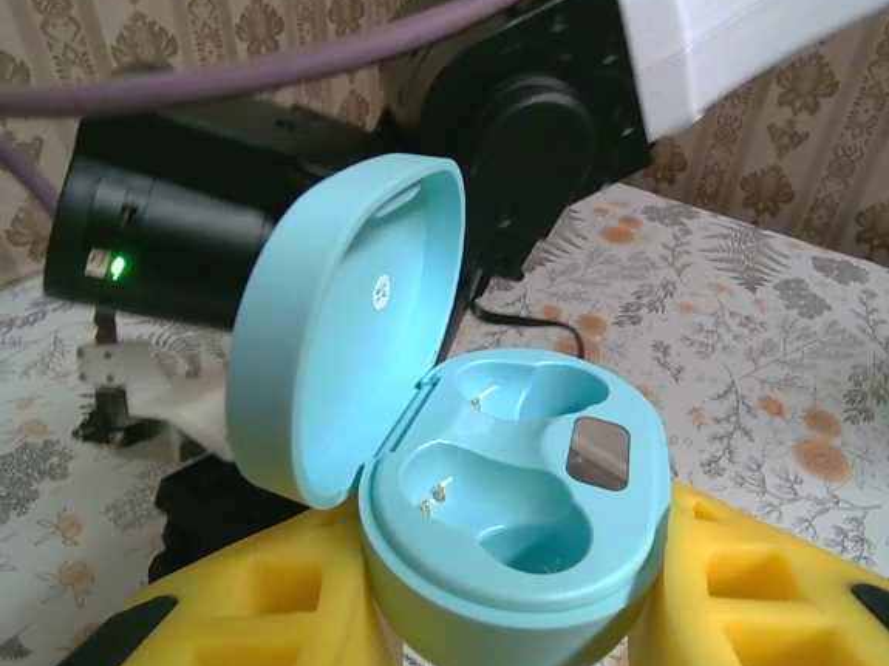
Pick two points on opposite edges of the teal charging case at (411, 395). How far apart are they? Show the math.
Actual span: about 5.8 cm
Edges: (276, 229), (614, 644)
Span in pixels = sqrt((614 - 276)^2 + (644 - 229)^2) = 535 px
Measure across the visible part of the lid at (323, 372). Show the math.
Actual span: about 4.4 cm
Edges: (279, 494), (402, 154)
Span in pixels = sqrt((402 - 279)^2 + (494 - 154)^2) = 362 px
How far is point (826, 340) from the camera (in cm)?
56.0
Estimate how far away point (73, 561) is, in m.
0.337
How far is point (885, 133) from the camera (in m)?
0.671
